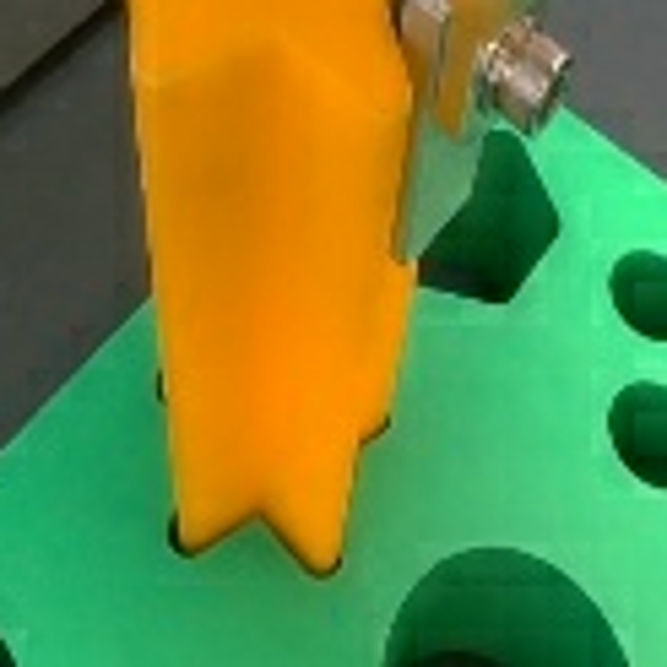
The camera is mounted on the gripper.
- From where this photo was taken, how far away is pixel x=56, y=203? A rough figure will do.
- Around 29 cm.
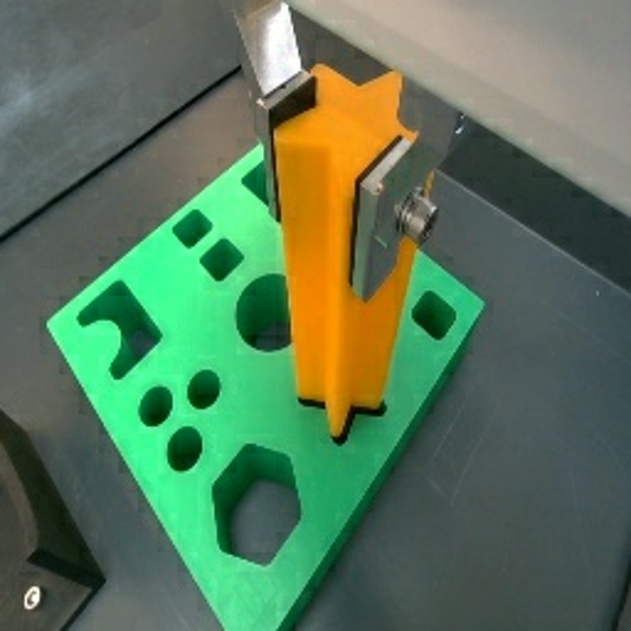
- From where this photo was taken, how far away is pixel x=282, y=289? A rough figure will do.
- Around 31 cm.
